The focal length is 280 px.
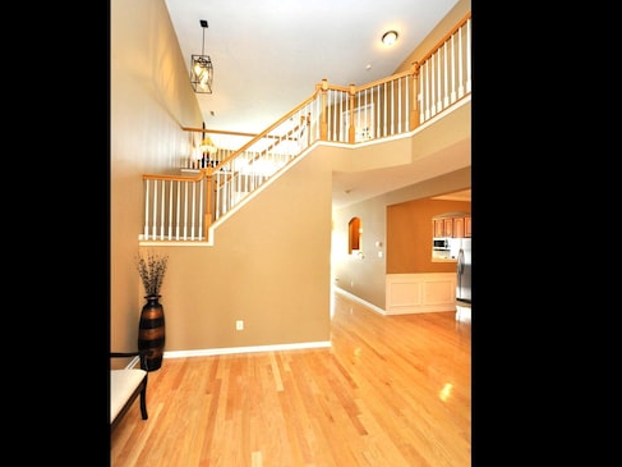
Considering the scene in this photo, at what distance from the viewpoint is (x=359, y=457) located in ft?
6.08

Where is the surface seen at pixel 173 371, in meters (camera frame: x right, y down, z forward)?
(-1.54, 1.54, 2.94)

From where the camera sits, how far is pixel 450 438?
209 cm

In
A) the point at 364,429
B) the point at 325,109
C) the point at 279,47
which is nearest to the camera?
the point at 364,429

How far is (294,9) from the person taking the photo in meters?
4.23

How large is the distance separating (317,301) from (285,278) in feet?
1.84

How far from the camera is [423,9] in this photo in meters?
4.65

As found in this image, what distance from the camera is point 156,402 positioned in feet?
7.69

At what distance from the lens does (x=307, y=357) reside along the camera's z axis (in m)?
3.43

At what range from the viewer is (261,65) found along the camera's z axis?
17.7 feet

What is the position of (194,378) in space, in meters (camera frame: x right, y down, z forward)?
(-1.23, 1.53, 2.81)

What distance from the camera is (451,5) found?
4673 millimetres

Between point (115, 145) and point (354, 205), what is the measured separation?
5.70 metres

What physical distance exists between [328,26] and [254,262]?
407 cm

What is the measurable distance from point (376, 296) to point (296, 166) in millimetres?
3580

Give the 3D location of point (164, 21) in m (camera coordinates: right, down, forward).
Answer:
(-2.17, -3.13, 3.98)

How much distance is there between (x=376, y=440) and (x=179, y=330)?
2.54 meters

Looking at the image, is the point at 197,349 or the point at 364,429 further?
the point at 197,349

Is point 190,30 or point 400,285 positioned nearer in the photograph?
point 190,30

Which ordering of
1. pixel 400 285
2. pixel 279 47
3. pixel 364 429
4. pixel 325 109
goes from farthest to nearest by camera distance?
pixel 400 285
pixel 279 47
pixel 325 109
pixel 364 429

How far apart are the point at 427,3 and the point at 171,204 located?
496 cm

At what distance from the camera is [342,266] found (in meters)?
8.00

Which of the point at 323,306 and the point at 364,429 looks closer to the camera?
the point at 364,429
